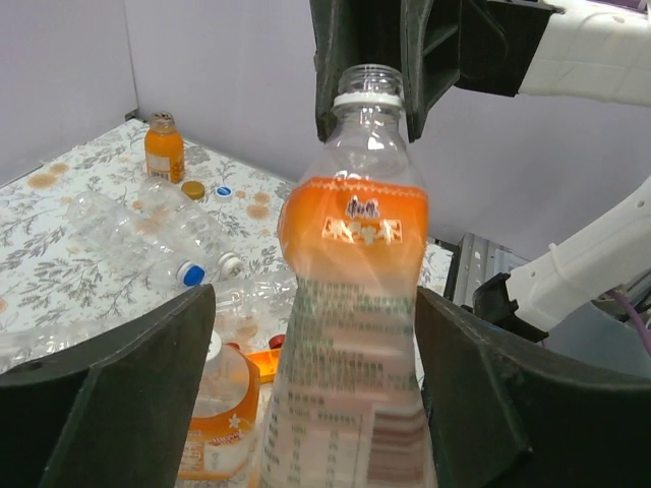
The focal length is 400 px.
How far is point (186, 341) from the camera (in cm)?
11.8
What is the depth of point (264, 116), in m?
0.771
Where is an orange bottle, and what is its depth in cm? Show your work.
Position in the image: (164, 141)
Opposite edges: (162, 112), (165, 178)
Size in the image = √((165 - 162)² + (178 - 112)²) = 66 px
True size ≈ 10.9 cm
Distance = focal length × true size / size in the image = 400 × 10.9 / 66 = 66.1 cm
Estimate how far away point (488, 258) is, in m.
0.737
